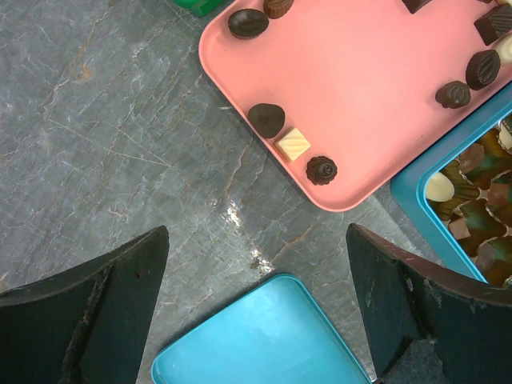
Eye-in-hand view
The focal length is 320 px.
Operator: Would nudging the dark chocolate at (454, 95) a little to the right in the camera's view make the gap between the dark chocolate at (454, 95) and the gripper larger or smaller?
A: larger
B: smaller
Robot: A
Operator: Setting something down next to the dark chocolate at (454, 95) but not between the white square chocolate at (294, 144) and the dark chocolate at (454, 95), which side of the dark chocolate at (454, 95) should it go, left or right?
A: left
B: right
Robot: B
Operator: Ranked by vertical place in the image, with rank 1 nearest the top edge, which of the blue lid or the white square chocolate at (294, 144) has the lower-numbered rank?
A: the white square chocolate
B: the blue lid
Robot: A
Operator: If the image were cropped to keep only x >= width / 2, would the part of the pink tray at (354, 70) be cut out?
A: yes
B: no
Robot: B
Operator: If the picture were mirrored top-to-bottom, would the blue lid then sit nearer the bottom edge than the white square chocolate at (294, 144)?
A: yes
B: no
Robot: B
